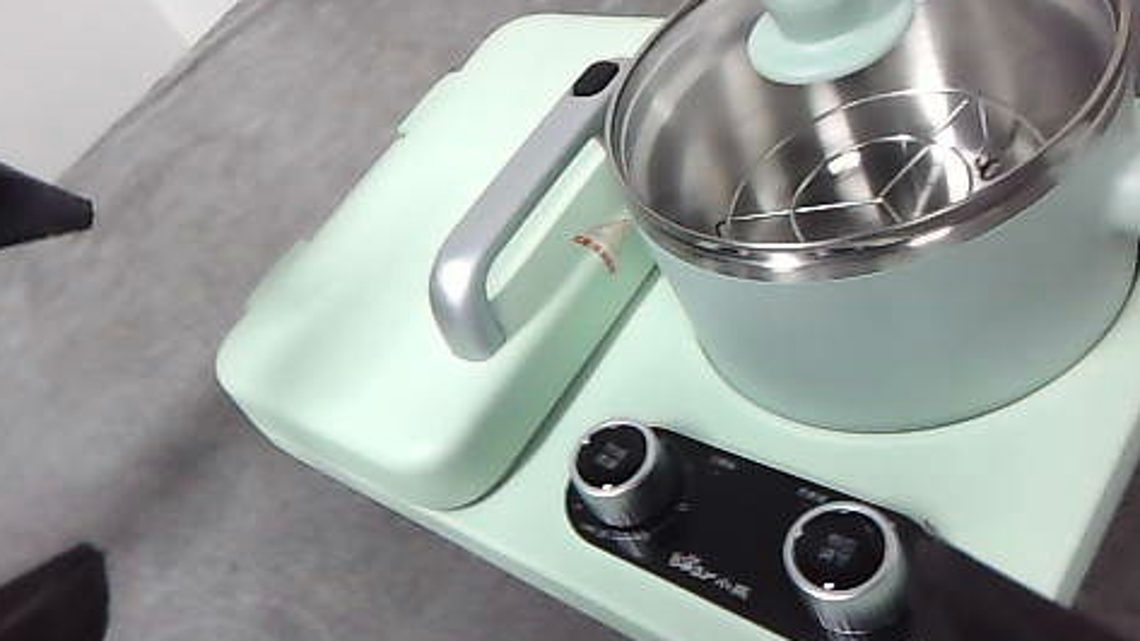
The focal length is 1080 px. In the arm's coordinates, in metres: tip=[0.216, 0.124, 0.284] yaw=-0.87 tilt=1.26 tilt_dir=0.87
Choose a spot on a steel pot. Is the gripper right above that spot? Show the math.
Steel pot: pixel (880, 73)
Where the gripper would land: below the image
Offset right in the image ≈ 0.073 m
Offset up in the image ≈ 0.215 m
Image right, in the arm's axes = (cos(yaw), sin(yaw)) = (cos(-0.87), sin(-0.87)) = (0.645, -0.764)
Image up, in the arm's axes = (-sin(yaw), cos(yaw)) = (0.764, 0.645)
Move = offset right × image right + offset up × image up = 0.073 × (0.645, -0.764) + 0.215 × (0.764, 0.645) = (0.211, 0.083) m
New position = tip + move = (0.216, 0.124) + (0.211, 0.083) = (0.427, 0.207) m
Length of the move = √(0.211² + 0.083²) = 0.227 m
Lined up (within 0.02 m)? 0.227 ≥ 0.02, so no
